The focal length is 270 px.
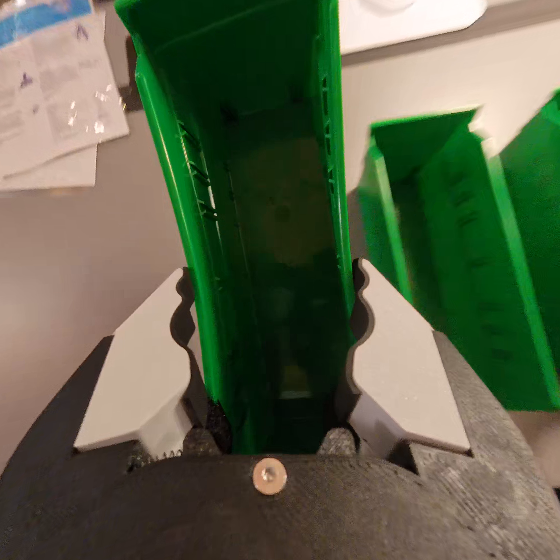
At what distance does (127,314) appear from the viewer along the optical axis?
1.150ft

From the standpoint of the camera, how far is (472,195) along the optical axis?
288mm

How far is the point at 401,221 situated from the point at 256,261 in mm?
229

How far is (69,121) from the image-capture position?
397 mm

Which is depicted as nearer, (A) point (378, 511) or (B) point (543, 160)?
(A) point (378, 511)

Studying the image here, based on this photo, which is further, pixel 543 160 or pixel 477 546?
pixel 543 160

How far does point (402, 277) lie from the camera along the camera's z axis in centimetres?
24.8

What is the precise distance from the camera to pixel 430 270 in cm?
35.2

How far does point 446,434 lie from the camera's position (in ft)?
0.20

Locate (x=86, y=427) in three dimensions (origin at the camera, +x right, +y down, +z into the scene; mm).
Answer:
(-44, 34, 59)

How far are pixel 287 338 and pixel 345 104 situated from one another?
34.3cm

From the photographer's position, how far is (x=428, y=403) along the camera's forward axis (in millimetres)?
67

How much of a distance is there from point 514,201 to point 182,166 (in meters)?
0.38

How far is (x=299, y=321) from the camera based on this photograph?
0.746 feet

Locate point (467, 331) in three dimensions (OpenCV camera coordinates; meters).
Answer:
(0.208, 0.059, 0.312)

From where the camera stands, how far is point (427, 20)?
406 millimetres

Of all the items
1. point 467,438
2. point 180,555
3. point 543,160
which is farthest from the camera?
point 543,160

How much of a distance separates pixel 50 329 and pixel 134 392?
1.284 feet

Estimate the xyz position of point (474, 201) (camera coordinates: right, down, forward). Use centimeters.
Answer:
(19.3, -7.7, 28.6)

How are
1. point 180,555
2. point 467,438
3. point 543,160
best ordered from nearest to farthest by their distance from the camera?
point 180,555 < point 467,438 < point 543,160

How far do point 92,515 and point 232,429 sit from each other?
0.12m

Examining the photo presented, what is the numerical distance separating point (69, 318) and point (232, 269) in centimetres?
29.7
